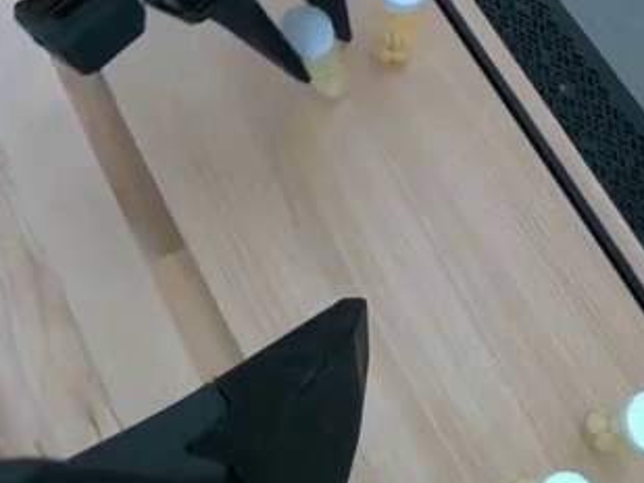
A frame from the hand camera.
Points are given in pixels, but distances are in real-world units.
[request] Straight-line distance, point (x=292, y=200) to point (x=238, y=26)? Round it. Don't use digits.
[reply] Eleven centimetres
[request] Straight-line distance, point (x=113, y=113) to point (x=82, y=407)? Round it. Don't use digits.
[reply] Seventeen centimetres
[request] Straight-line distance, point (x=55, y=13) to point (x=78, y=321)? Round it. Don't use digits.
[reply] Nineteen centimetres
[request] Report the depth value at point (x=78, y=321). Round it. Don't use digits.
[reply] Forty centimetres
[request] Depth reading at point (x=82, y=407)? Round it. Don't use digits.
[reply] Thirty-nine centimetres
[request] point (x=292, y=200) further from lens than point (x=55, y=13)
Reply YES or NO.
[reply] YES
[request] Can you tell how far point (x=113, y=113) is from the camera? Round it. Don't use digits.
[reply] Forty-four centimetres
